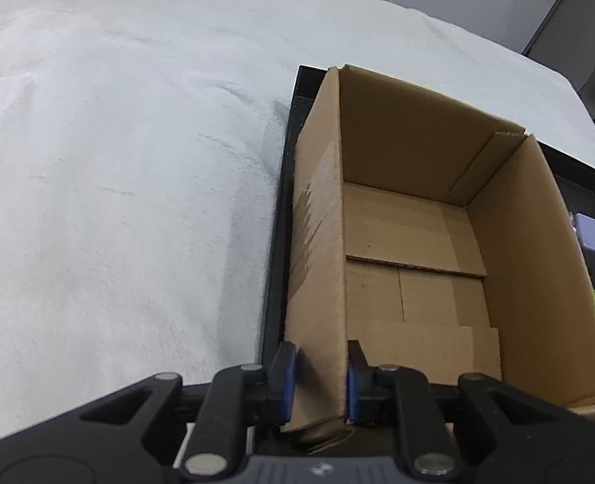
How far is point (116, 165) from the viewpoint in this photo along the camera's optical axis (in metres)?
0.270

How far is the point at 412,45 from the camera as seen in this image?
498 millimetres

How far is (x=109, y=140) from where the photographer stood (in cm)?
28.2

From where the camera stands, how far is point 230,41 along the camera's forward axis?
1.308 feet

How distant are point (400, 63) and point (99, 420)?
49.8 centimetres

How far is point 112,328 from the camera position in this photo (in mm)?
205

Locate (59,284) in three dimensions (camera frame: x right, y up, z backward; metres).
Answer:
(-0.149, -0.025, -0.211)

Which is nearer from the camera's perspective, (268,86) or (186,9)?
(268,86)

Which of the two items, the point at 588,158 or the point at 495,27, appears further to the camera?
the point at 495,27

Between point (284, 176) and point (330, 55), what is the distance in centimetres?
23.4

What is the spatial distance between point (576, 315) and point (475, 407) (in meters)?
0.153

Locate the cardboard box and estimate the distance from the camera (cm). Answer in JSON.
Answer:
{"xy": [525, 274], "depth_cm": 22.5}

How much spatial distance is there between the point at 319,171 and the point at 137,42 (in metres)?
0.321

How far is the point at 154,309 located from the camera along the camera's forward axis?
218 mm

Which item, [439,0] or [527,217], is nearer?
[527,217]

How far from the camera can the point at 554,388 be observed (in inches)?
6.95

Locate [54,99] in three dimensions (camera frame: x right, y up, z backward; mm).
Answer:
(-230, 135, -300)

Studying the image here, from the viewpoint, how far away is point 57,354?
18.8cm
